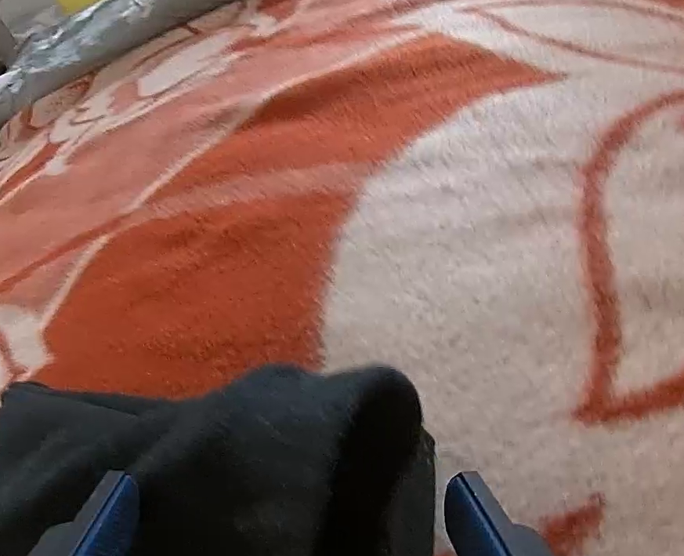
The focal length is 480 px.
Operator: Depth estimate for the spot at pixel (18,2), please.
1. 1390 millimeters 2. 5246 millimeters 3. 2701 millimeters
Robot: 1
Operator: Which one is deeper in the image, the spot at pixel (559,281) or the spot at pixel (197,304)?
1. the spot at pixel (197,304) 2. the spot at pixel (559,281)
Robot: 1
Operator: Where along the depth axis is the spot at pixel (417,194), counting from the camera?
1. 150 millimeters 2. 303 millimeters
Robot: 2
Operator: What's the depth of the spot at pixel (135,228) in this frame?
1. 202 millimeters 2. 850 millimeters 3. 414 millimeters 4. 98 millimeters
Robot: 3
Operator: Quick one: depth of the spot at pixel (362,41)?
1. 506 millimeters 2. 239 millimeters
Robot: 1
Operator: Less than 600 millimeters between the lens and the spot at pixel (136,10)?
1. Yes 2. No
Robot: 2
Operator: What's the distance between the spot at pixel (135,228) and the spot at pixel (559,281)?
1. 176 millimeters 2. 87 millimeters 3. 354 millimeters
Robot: 3
